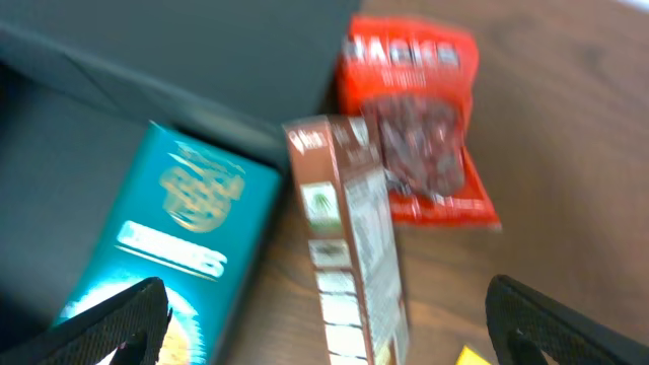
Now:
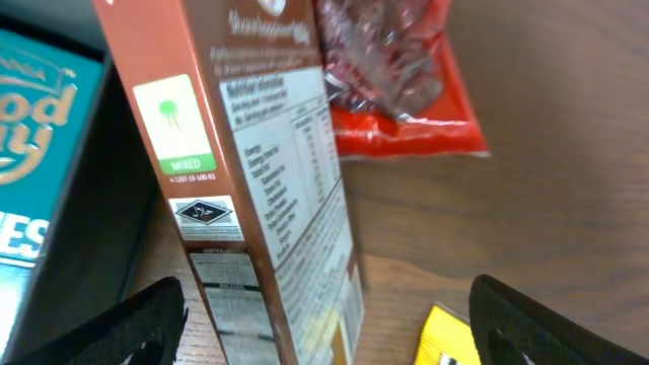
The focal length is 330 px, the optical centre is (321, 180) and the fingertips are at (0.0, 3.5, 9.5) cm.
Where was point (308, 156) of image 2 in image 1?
[378, 224]
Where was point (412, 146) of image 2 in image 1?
[443, 219]
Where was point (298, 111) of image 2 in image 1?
[374, 198]
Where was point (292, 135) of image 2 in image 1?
[371, 211]
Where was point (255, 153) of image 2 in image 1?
[355, 220]
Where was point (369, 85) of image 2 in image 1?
[413, 178]
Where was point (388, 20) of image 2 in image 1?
[426, 137]
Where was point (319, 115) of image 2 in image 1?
[383, 199]
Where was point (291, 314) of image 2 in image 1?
[369, 314]
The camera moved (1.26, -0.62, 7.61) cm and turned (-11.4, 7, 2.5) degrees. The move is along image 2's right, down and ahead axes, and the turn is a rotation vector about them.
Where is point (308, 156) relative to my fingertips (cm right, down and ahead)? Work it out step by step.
Same point in image 1: (378, 224)
Lens distortion: small
Corrected for the turn = (378, 224) rotated by (11.4, -7, -2.5) degrees = (337, 156)
Shift in x = 337 - 308 = 29 px
Pixels from centre = 337 - 321 = 16 px
Depth = (focal length * move right - pixels from centre * move ahead) / shift = (330 * 1.26 - 16 * 7.61) / 29 = (415.8 - 121.76) / 29 = 294.04 / 29 = 10.1 cm
Right of the camera = (x - centre x) * depth / focal length = (308 - 321) * 10.1 / 330 = -0.4 cm
Down from the camera = (y - centre y) * depth / focal length = (156 - 180) * 10.1 / 330 = -0.7 cm
From the fingertips = (right, down, depth) - fingertips = (-0.4, -0.7, 10.1) - (0.0, 3.5, 9.5) = (-0.4, -4.2, 0.6) cm
Is that point where the fingertips would close? no
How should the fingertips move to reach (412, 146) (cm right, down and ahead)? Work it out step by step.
Same point in image 1: (443, 219)
Lens distortion: small, but the parallax is too slight for a reliable depth
Estimated depth ~ 15.4 cm
Right of the camera = (x - centre x) * depth / focal length = (412 - 321) * 15.4 / 330 = 4.2 cm
Down from the camera = (y - centre y) * depth / focal length = (146 - 180) * 15.4 / 330 = -1.6 cm
From the fingertips = (right, down, depth) - fingertips = (4.2, -1.6, 15.4) - (0.0, 3.5, 9.5) = (4.2, -5.1, 5.9) cm
Is that point where the fingertips would close? no
